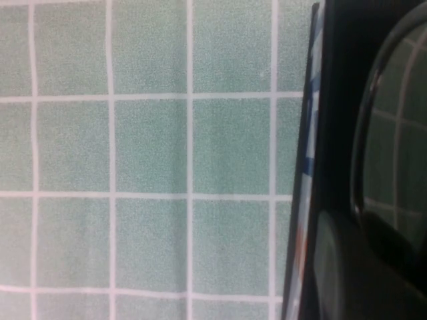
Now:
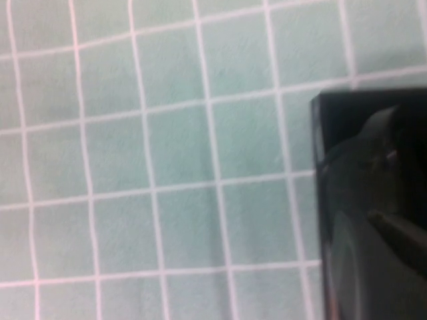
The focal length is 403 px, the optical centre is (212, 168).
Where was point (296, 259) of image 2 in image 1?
[266, 192]
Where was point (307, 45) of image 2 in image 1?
out of view
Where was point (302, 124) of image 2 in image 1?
[298, 34]
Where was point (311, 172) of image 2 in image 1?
[298, 94]
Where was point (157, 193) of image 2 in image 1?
[116, 102]
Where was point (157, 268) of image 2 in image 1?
[107, 189]
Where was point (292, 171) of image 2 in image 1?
[277, 90]
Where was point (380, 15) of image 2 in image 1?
out of view
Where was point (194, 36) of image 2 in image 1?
out of view
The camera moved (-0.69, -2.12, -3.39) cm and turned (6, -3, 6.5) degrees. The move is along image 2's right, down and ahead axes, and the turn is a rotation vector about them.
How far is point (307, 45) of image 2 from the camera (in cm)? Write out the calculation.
In image 1: out of view, so can't triangulate
Depth by eye ~ 22.2 cm
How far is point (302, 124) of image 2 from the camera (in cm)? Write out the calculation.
In image 1: (298, 34)
Lens distortion: small
With the camera's turn undone = (298, 34) rotated by (-6, 3, -6.5) degrees = (304, 68)
Shift in y = 68 - 124 = -56 px
Pixels from centre = 68 - 168 = -100 px
Depth = (focal length * move down - pixels from centre * move ahead) / shift = (403 * (-2.12) - (-100) * (-3.39)) / (-56) = (-854.36 - 339) / (-56) = -1193.36 / (-56) = 21.3 cm
